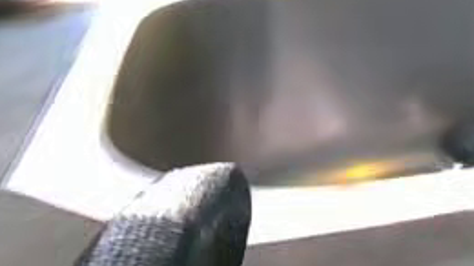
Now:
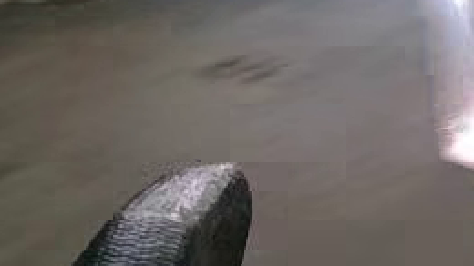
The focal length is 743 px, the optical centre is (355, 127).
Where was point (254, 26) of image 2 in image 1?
out of view
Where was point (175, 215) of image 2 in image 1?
on the gripper
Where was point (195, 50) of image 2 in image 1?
out of view
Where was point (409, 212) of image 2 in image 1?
out of view
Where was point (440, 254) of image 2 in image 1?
out of view
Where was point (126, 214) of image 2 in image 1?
on the gripper
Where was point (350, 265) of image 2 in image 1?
out of view
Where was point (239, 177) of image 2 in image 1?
on the gripper
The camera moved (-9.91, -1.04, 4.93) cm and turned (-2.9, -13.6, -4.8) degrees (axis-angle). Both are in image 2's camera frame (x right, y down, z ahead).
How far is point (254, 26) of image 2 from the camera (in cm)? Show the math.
Match in image 1: out of view, so can't triangulate
Estimated depth ~ 45.0 cm
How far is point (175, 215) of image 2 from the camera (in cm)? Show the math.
Match in image 1: it moves with the camera, so can't triangulate
Estimated depth ~ 8.0 cm
